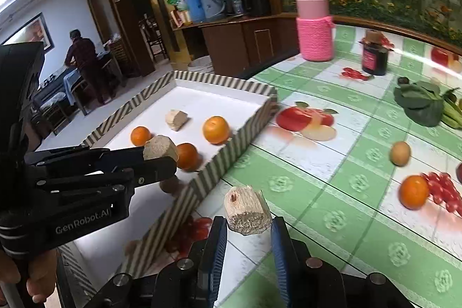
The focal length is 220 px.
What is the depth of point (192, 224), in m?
0.199
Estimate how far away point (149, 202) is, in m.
0.220
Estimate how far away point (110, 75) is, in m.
2.973
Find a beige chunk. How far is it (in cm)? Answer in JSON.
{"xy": [248, 214], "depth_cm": 11.0}
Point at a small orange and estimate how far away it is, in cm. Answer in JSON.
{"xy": [215, 127], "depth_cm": 25.0}
